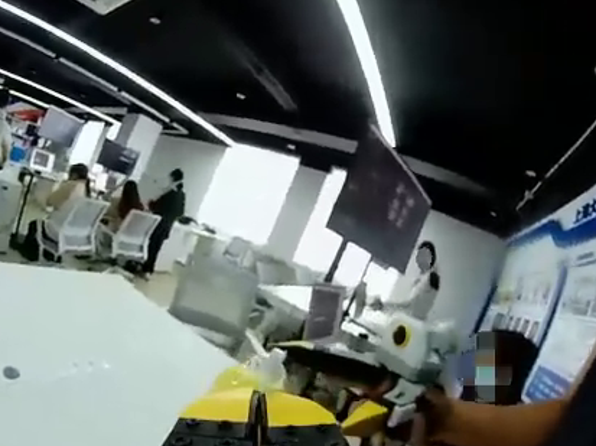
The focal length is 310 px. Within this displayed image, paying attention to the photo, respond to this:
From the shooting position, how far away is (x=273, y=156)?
558.2cm

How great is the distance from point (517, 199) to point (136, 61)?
559.5 cm

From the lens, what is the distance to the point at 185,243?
444.9 cm

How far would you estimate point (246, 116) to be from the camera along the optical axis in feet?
15.682

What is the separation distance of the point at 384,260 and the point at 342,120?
319.8 centimetres

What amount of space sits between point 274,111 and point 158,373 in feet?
13.768

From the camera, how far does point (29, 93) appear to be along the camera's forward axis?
4392 mm

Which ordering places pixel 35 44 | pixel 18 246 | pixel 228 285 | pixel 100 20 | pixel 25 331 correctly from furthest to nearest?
pixel 35 44
pixel 100 20
pixel 18 246
pixel 228 285
pixel 25 331

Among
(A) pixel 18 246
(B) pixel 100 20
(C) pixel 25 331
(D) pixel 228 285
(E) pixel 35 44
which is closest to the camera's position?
(C) pixel 25 331

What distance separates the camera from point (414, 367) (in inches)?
10.73

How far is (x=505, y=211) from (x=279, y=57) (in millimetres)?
3507

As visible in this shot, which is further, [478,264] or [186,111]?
[186,111]

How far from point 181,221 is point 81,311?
3.881m

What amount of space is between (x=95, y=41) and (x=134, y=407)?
4.494 m

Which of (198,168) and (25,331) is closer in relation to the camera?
(25,331)

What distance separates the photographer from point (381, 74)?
1.981 metres

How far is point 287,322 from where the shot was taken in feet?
7.588

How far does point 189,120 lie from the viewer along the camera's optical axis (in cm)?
547.2

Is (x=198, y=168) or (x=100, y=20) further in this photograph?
(x=198, y=168)

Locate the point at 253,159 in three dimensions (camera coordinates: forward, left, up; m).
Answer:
(5.661, 0.826, 1.206)

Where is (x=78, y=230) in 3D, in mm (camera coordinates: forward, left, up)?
(2163, 1895, -30)

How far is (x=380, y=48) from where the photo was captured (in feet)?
7.239

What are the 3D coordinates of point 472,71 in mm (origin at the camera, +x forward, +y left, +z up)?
(1947, -1437, 1229)
